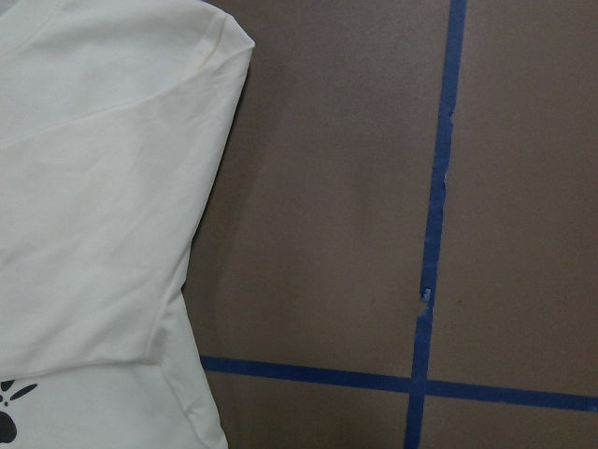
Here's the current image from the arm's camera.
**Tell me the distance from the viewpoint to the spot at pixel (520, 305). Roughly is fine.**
28cm.

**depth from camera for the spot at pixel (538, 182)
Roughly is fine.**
Approximately 27cm.

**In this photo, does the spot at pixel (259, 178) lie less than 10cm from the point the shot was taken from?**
No

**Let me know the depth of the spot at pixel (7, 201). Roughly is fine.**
Roughly 29cm from the viewpoint.

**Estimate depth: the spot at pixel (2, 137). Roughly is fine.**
It's 29cm away.

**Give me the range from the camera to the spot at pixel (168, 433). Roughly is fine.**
Estimated at 28cm.

